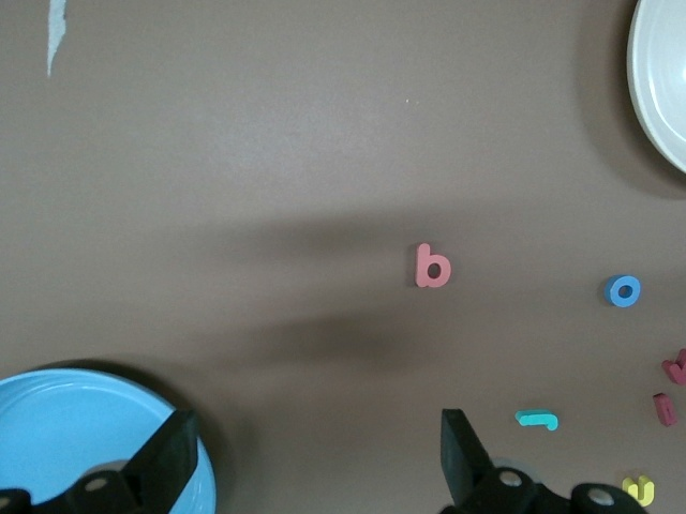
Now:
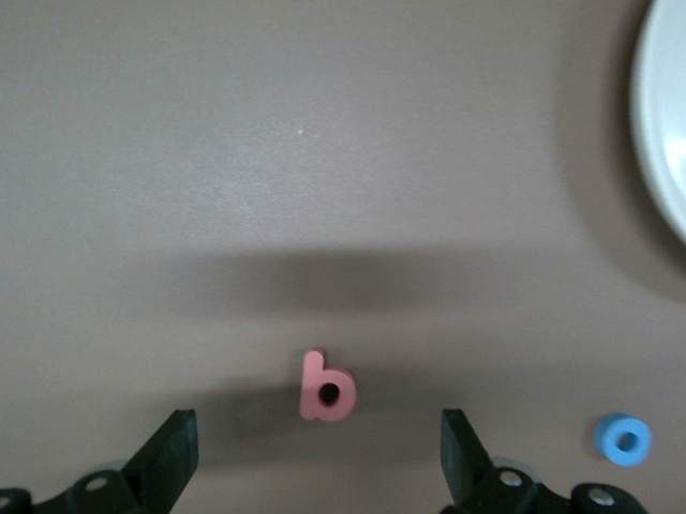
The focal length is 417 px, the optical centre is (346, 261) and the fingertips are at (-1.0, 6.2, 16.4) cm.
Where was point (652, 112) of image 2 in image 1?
[641, 64]
